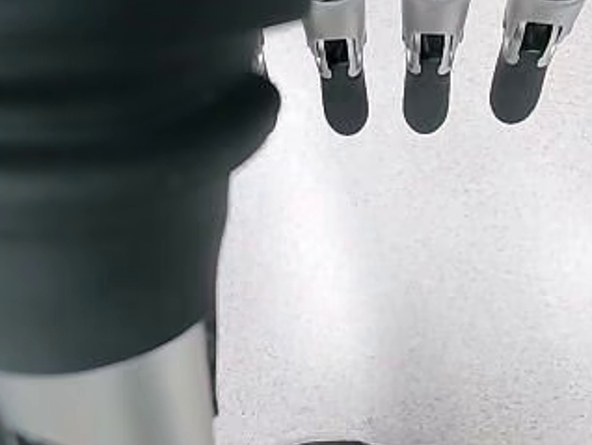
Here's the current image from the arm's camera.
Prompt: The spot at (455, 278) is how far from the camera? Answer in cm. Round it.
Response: Depth: 57 cm.

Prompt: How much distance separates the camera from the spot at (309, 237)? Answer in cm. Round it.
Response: 59 cm or so.

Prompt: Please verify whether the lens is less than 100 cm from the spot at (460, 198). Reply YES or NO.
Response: YES

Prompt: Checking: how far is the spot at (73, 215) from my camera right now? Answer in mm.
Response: 61 mm or so.

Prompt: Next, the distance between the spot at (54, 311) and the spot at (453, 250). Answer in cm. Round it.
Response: My estimate is 54 cm.

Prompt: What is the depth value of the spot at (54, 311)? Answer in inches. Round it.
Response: The spot at (54, 311) sits about 3 in away.

